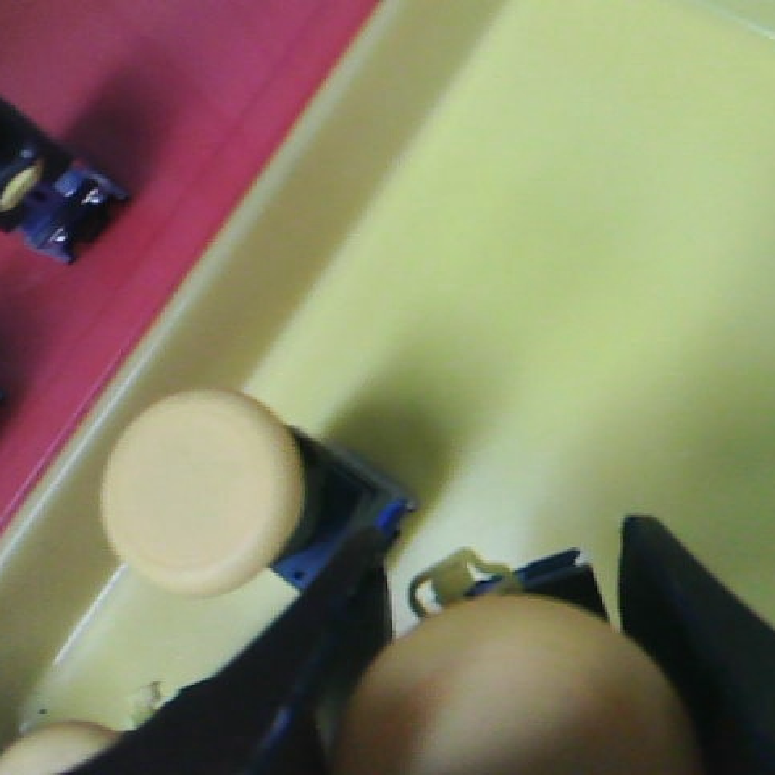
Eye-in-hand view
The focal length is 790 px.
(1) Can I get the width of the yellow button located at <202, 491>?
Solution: 3.8 centimeters.
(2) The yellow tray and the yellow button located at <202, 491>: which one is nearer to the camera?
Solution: The yellow button.
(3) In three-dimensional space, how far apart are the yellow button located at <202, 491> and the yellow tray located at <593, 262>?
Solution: 12.3 centimeters.
